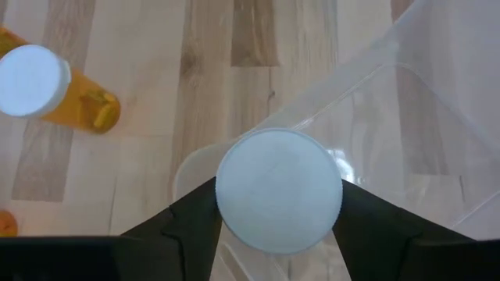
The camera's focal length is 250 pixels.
### To set a sponge in the same half of the image as the bottle at pixel [49, 93], should the robot put it in the right or left half?
left

### In the camera image, which side of the white cap at pixel [35, 72], right or left, is the one nearer the gripper?
right

### In a horizontally flipped, selfie-style version of this photo, is the bottle at pixel [49, 93] on the left or right?
right

